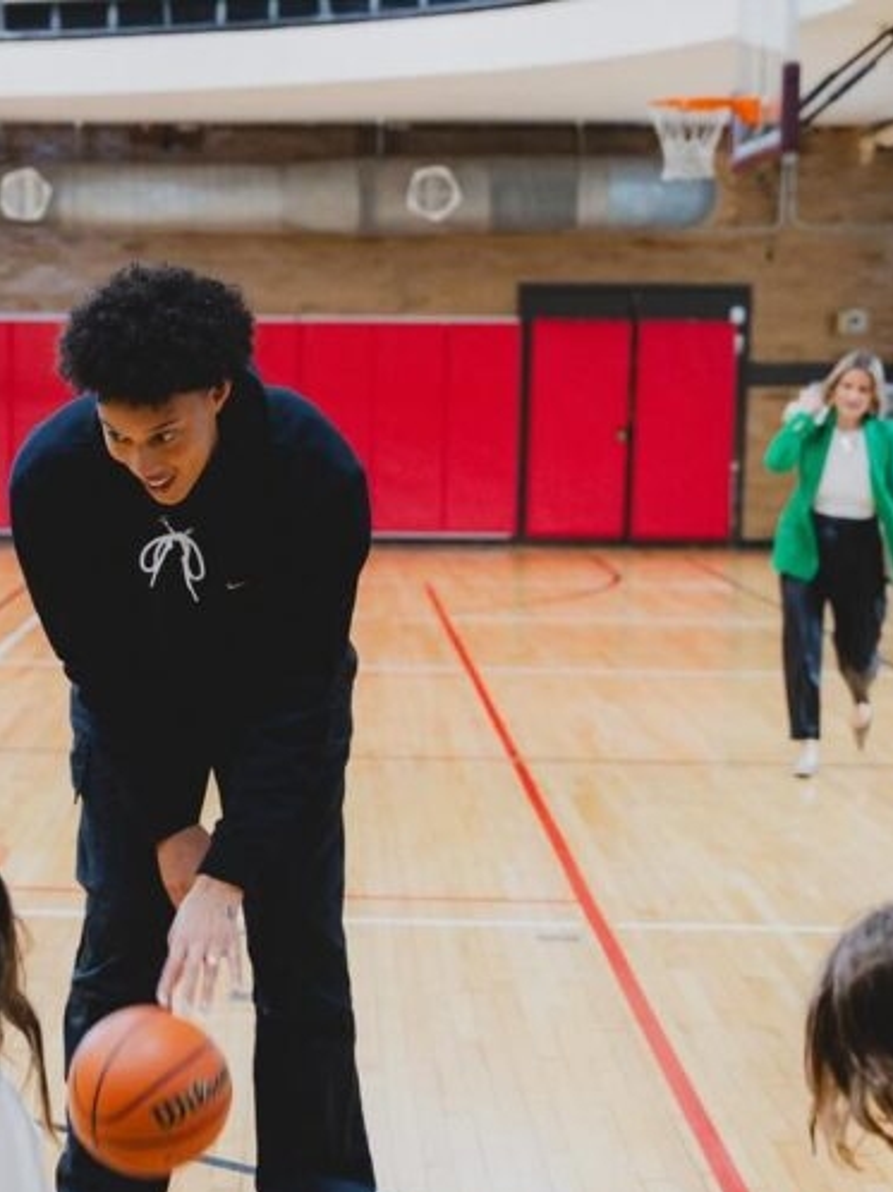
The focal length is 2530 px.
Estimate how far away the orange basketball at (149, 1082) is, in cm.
324.0
